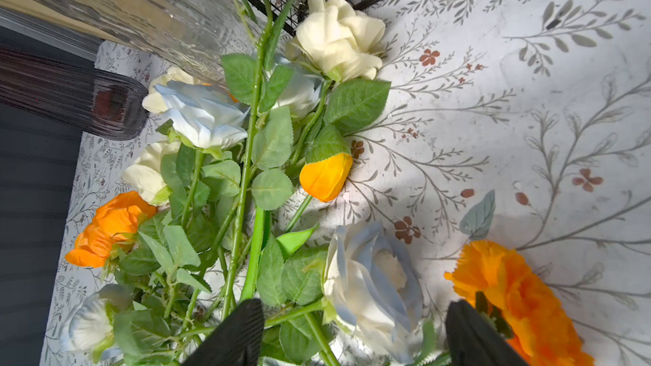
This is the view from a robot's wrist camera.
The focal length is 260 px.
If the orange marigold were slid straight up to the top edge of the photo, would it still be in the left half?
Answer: no
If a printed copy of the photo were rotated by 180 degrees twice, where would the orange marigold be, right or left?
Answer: right
